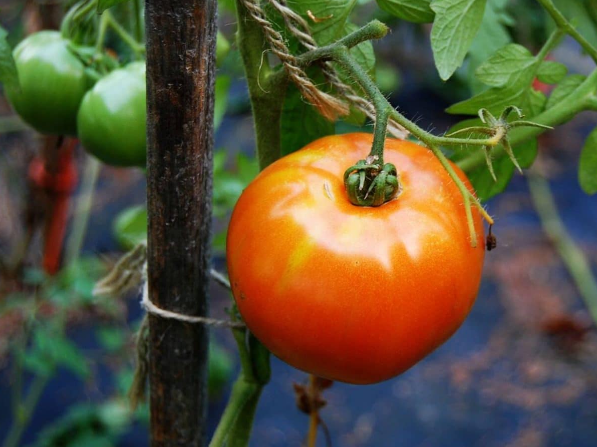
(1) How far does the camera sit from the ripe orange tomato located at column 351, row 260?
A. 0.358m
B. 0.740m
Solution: A.
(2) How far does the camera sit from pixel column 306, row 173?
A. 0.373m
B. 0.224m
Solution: A.
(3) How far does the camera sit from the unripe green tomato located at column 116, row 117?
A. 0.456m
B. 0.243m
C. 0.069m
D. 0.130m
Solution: A.
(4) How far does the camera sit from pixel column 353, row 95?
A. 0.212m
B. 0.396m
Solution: B.
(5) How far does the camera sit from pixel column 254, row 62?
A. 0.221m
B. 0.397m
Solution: B.
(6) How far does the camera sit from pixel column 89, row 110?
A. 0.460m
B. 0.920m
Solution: A.
